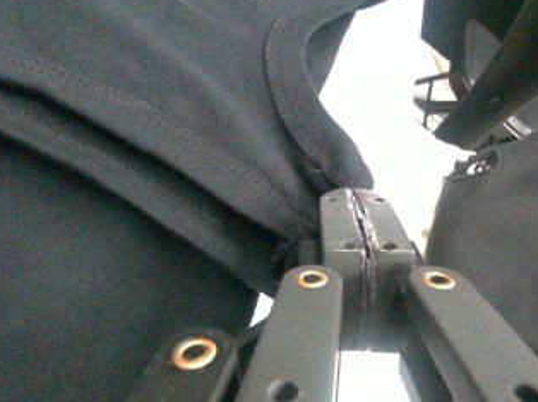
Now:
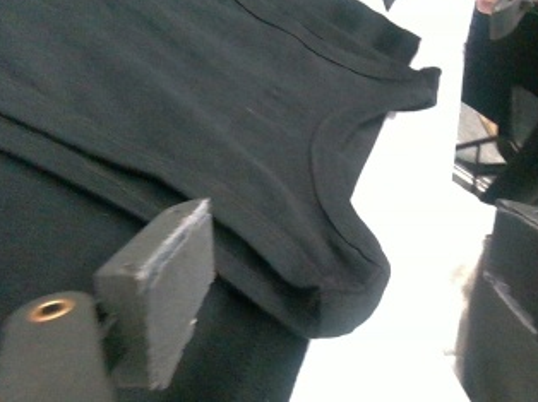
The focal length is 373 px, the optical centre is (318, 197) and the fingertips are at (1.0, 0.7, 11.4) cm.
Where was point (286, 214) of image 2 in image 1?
[234, 132]
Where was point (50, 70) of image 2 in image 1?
out of view
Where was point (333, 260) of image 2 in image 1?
[299, 186]
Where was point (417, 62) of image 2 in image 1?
out of view
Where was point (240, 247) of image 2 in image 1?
[169, 176]
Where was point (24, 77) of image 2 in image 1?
out of view
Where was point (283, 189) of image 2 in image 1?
[228, 100]
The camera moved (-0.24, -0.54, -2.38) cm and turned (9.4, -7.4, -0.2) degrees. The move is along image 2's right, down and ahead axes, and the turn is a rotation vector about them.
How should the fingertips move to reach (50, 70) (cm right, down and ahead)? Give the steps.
Match in image 1: out of view, so can't triangulate
Depth ≈ 16.0 cm
Right of the camera = (x - centre x) · depth / focal length = (50 - 318) · 16.0 / 373 = -11.5 cm
Down from the camera = (y - centre y) · depth / focal length = (70 - 197) · 16.0 / 373 = -5.4 cm
From the fingertips = (right, down, depth) - fingertips = (-11.5, -5.4, 16.0) - (1.0, 0.7, 11.4) = (-12.5, -6.1, 4.6) cm
Would the fingertips close on that exact spot? no
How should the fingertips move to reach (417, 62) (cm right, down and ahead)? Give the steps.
Match in image 1: out of view, so can't triangulate
Depth ≈ 32.3 cm
Right of the camera = (x - centre x) · depth / focal length = (417 - 318) · 32.3 / 373 = 8.6 cm
Down from the camera = (y - centre y) · depth / focal length = (62 - 197) · 32.3 / 373 = -11.7 cm
From the fingertips = (right, down, depth) - fingertips = (8.6, -11.7, 32.3) - (1.0, 0.7, 11.4) = (7.6, -12.4, 20.9) cm
Would the fingertips close on that exact spot? no
